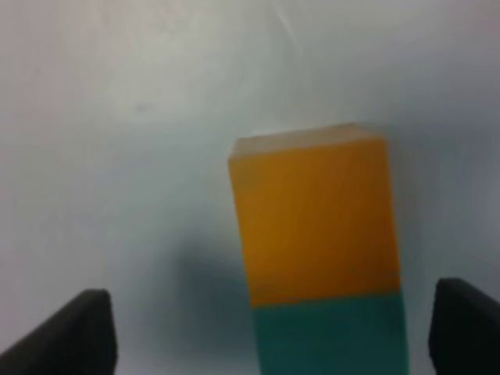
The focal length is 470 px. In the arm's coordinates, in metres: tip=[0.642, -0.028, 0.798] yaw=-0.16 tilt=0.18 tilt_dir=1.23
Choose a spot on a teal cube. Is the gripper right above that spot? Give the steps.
Teal cube: at (332, 340)
Going straight down, the gripper lands at: (266, 311)
Offset right in the image ≈ 0.016 m
Offset up in the image ≈ -0.005 m
Image right, in the arm's axes = (cos(yaw), sin(yaw)) = (cos(-0.16), sin(-0.16)) = (0.987, -0.159)
Image up, in the arm's axes = (-sin(yaw), cos(yaw)) = (0.159, 0.987)
Move = offset right · image right + offset up · image up = 0.016 · (0.987, -0.159) + (-0.005) · (0.159, 0.987) = (0.015, -0.007) m
Goal = tip + move = (0.642, -0.028) + (0.015, -0.007) = (0.657, -0.035) m
Distance to move = √(0.015² + (-0.007)²) = 0.017 m
Lined up (within 0.02 m)? 0.017 < 0.02, so yes
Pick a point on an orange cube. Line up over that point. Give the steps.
Orange cube: at (316, 219)
Going straight down, the gripper lands at: (266, 311)
Offset right in the image ≈ 0.011 m
Offset up in the image ≈ 0.025 m
Image right, in the arm's axes = (cos(yaw), sin(yaw)) = (cos(-0.16), sin(-0.16)) = (0.987, -0.159)
Image up, in the arm's axes = (-sin(yaw), cos(yaw)) = (0.159, 0.987)
Move = offset right · image right + offset up · image up = 0.011 · (0.987, -0.159) + 0.025 · (0.159, 0.987) = (0.015, 0.023) m
Goal = tip + move = (0.642, -0.028) + (0.015, 0.023) = (0.657, -0.005) m
Distance to move = √(0.015² + 0.023²) = 0.027 m
Already lined up (within 0.02 m)? 0.027 ≥ 0.02, so no
